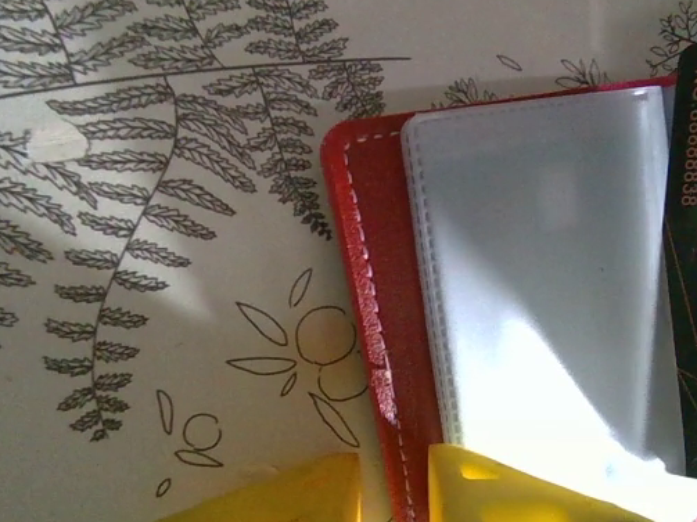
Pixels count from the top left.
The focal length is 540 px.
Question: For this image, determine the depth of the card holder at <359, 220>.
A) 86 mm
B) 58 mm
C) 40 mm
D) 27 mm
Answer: A)

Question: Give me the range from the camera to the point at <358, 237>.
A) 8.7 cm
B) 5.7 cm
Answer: A)

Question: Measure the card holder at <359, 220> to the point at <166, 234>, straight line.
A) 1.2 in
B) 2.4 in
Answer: A)

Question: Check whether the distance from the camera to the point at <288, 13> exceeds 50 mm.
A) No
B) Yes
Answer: B)

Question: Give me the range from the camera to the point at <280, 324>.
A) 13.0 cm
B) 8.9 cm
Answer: B)

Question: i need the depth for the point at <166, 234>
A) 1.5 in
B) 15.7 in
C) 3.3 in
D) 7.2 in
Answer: C)

